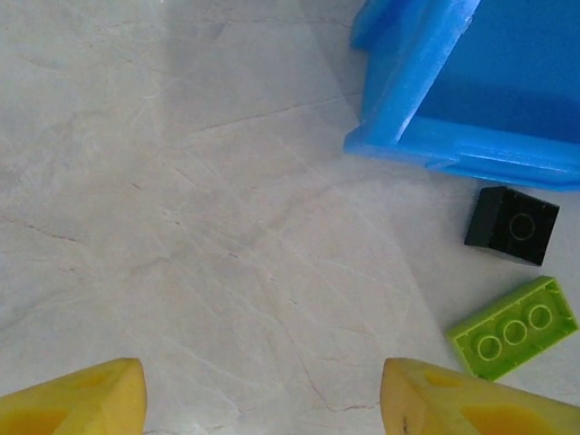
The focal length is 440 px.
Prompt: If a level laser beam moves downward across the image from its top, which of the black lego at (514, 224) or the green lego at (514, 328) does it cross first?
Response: the black lego

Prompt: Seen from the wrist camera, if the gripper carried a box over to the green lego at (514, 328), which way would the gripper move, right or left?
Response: right

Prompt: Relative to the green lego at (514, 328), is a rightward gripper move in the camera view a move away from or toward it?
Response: toward

